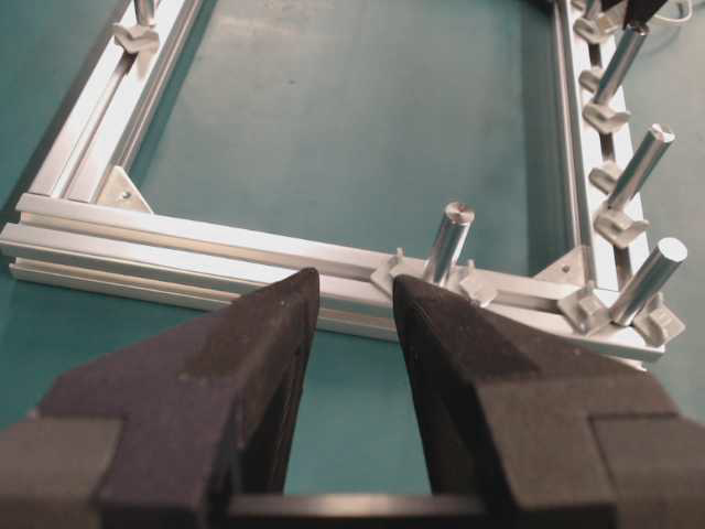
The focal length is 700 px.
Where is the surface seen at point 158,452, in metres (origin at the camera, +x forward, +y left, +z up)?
(0.066, 0.017, -0.018)

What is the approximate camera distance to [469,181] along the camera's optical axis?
0.407 meters

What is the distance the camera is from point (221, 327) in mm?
99

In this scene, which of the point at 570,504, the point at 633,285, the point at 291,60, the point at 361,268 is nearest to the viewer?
the point at 570,504

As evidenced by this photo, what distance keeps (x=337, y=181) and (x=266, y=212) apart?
0.153ft

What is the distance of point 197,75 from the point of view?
43.2cm

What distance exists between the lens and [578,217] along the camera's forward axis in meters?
0.380

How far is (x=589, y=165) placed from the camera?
0.388 m

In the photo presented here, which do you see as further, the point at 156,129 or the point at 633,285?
the point at 156,129

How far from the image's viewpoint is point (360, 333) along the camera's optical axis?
334 mm

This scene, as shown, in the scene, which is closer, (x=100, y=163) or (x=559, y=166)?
(x=100, y=163)

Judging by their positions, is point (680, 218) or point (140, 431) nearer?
point (140, 431)

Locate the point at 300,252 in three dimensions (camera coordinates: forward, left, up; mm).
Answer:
(330, 19, 3)

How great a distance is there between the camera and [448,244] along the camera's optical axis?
0.957 ft

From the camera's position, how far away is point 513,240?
1.259 ft

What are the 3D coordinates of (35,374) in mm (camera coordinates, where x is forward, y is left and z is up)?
(306, 133, -50)

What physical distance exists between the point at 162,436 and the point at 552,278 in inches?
11.90

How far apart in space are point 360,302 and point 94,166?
0.149 meters

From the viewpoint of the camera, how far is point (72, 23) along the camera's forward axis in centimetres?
44.7

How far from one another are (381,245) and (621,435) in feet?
0.997

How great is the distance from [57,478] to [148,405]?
13 millimetres

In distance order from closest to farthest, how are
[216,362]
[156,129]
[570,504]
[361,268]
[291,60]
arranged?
[570,504] < [216,362] < [361,268] < [156,129] < [291,60]

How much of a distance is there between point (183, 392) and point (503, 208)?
0.342m
